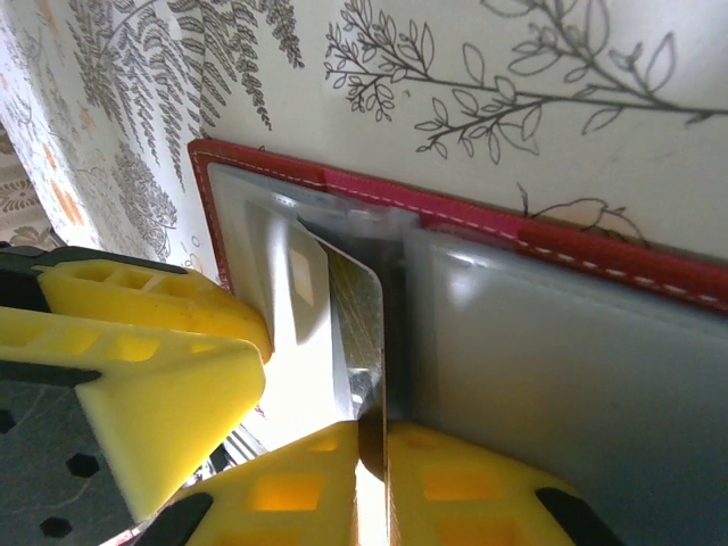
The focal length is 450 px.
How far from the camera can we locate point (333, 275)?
3.67 inches

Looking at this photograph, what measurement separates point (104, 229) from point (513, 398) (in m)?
0.293

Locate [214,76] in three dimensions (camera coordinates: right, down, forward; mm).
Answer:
(-37, -47, 106)

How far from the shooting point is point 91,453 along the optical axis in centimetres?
8.5

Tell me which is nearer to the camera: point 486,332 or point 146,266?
point 486,332

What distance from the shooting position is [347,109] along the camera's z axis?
7.8 cm

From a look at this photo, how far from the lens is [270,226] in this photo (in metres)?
0.109

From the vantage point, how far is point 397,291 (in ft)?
0.271

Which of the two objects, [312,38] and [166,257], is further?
[166,257]

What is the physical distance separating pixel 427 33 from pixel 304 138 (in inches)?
1.46

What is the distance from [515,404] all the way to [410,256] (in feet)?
0.098

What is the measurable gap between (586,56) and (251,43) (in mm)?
67

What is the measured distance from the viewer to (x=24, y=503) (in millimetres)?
87

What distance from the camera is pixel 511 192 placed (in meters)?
0.062

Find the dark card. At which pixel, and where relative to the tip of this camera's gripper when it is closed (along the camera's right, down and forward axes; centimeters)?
(360, 341), offset (-0.3, -2.1, -0.1)

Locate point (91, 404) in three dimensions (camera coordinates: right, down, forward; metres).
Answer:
(-0.051, 0.025, 0.082)

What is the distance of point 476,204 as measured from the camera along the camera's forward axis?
0.067 meters

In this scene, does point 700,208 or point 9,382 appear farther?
point 9,382
